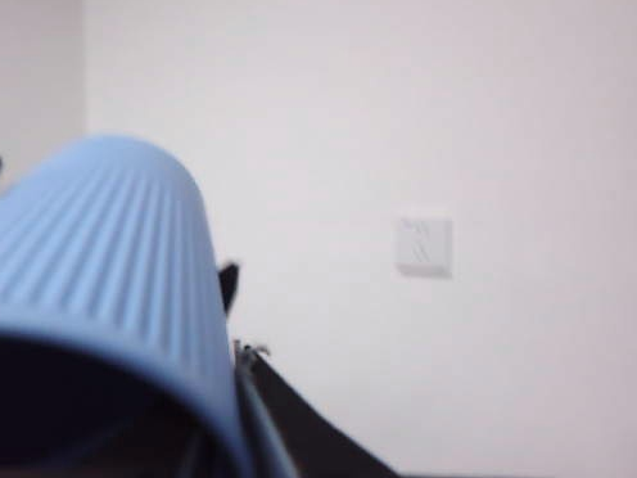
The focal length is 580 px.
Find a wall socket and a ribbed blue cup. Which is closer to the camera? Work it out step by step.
Wall socket: at (423, 246), depth ≈ 91.3 cm
Ribbed blue cup: at (85, 265), depth ≈ 9.7 cm
Depths: 9.7 < 91.3
Closer: ribbed blue cup
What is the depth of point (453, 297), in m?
0.90
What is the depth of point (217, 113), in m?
1.07
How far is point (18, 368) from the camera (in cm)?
15.5
